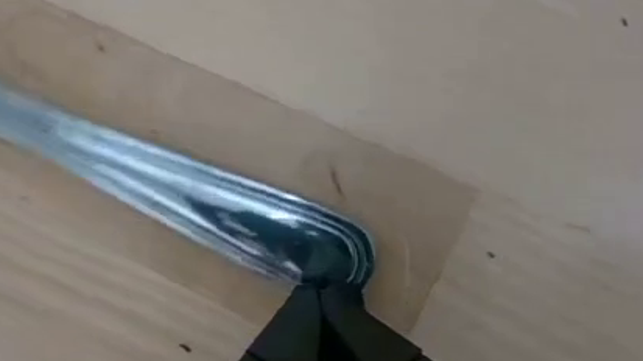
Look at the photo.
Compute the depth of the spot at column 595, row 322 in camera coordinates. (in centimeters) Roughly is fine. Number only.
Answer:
10
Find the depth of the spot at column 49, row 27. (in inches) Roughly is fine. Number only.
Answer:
4
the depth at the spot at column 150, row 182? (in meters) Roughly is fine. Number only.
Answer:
0.11
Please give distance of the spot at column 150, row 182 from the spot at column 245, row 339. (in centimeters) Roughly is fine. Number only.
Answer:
4
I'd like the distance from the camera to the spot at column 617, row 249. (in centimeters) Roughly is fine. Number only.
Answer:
10
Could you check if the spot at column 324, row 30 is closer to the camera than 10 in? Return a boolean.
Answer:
True
